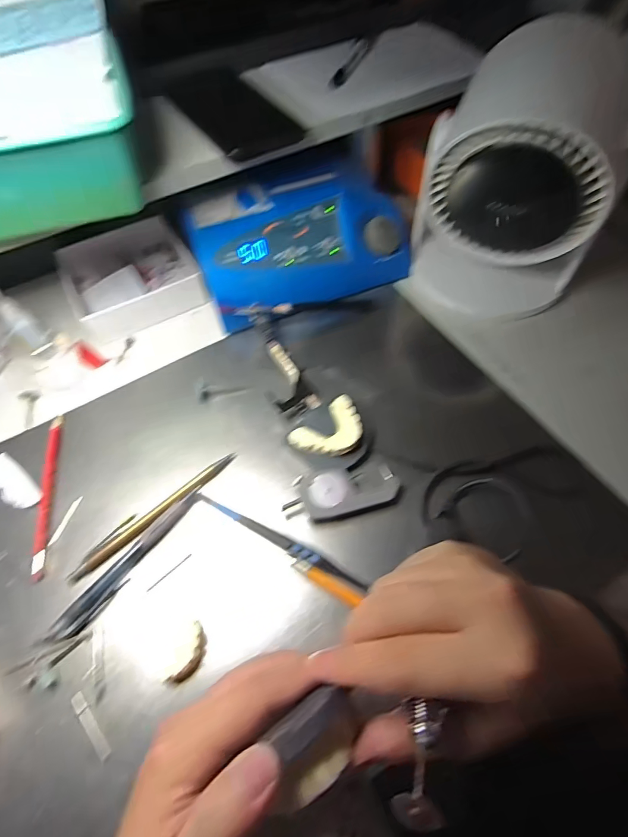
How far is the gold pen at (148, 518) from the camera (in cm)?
32.8
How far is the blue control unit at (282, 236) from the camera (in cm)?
44.3
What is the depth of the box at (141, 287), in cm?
45.8
